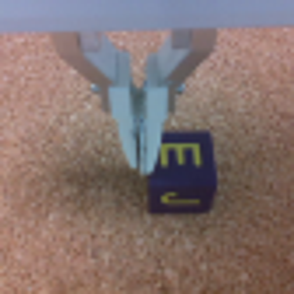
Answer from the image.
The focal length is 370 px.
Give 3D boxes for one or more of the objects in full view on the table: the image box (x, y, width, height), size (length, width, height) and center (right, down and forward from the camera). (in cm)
purple letter cube: [147, 133, 70, 81], [3.6, 3.3, 3.6], [1.8, 1.7, 20.8] cm

